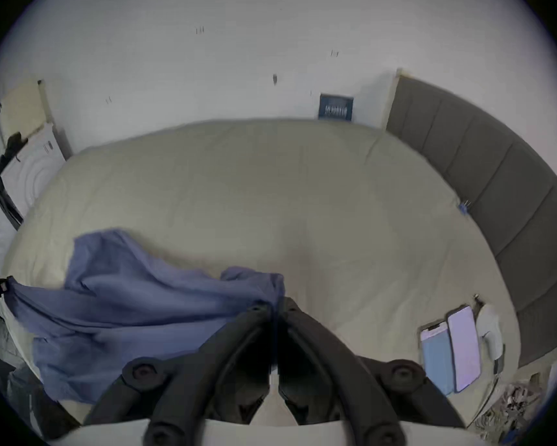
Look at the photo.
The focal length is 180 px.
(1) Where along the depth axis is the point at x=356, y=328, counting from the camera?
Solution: 22.5 cm
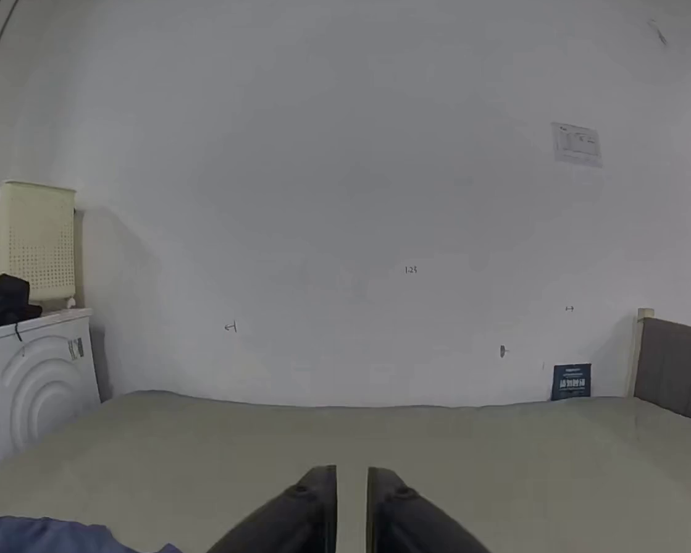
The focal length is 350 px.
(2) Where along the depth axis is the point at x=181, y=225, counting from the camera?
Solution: 122.4 cm
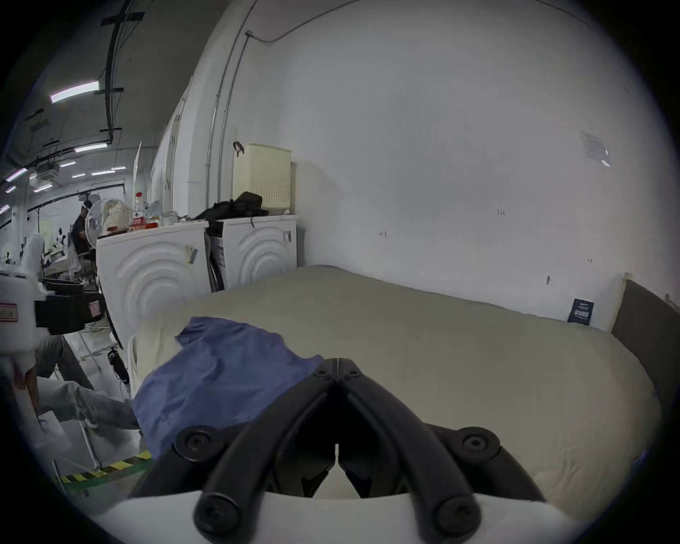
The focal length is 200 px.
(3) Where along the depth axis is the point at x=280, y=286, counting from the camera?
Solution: 93.3 cm
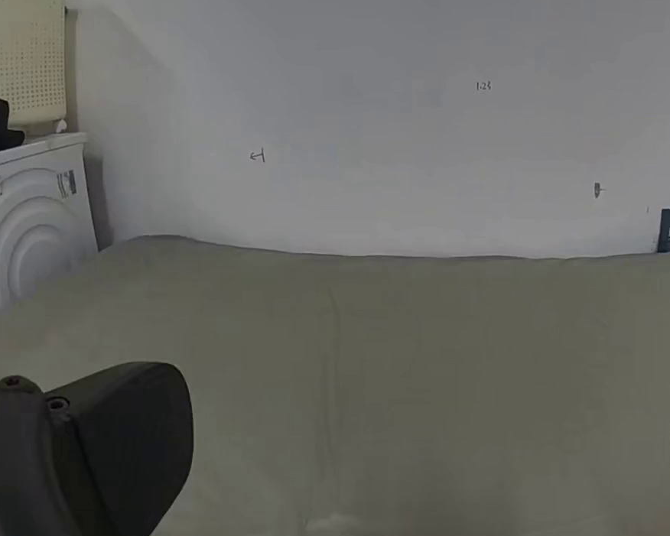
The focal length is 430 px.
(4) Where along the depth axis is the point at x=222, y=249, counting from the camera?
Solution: 125.1 cm
